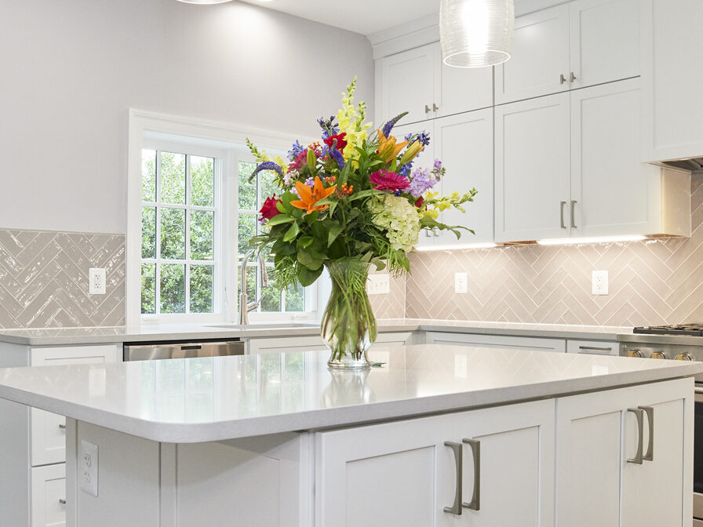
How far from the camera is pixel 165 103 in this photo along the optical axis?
4.13m

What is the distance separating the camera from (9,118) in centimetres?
349

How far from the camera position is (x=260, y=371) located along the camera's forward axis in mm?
2059

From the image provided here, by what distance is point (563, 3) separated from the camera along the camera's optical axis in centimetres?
439

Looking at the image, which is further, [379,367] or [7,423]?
[7,423]

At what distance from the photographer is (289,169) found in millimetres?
2049

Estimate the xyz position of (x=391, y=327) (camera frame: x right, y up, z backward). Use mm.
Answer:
(194, -359, -4631)

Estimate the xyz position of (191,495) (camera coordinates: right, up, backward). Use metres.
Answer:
(-0.33, -0.47, -1.61)

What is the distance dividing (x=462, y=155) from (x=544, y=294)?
0.89 m

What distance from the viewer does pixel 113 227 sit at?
3884mm

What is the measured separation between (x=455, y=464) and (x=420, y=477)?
10cm

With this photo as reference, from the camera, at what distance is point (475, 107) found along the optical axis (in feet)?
15.5

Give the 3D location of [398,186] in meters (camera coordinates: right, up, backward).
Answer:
(0.10, 0.18, -2.03)

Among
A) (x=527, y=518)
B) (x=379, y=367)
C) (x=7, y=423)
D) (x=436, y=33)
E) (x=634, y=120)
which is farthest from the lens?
(x=436, y=33)

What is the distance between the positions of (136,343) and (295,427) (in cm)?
208

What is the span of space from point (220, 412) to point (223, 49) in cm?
343

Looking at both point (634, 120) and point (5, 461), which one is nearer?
point (5, 461)

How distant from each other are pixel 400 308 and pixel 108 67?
2.44 m

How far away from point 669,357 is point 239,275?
85.8 inches

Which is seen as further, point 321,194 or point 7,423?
point 7,423

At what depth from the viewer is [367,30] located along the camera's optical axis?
519 cm

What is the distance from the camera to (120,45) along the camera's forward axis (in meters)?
3.94

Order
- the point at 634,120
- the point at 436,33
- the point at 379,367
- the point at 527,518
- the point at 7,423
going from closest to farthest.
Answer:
the point at 527,518
the point at 379,367
the point at 7,423
the point at 634,120
the point at 436,33
